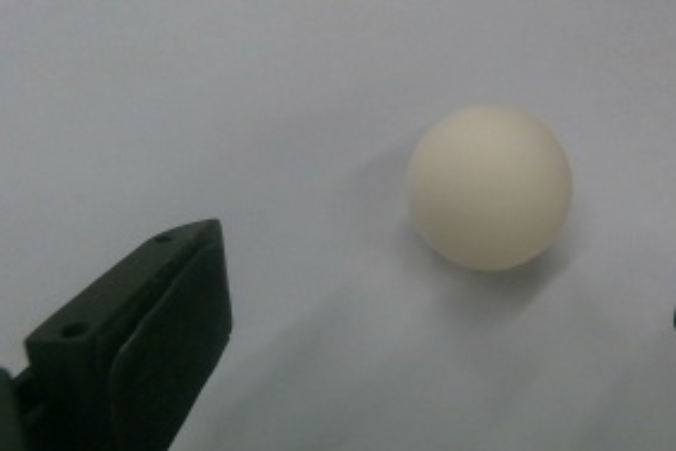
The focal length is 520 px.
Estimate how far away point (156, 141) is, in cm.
14.9
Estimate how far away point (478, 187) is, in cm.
10.9
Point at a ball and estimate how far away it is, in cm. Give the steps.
Location: (490, 187)
Edge pixels: (407, 188), (572, 188)
Span in pixels = 572 - 407 = 165 px
Physical span ≈ 3.7 cm
Distance = focal length * physical span / span in pixels = 520 * 3.7 / 165 = 11.7 cm
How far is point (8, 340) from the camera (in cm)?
11.3
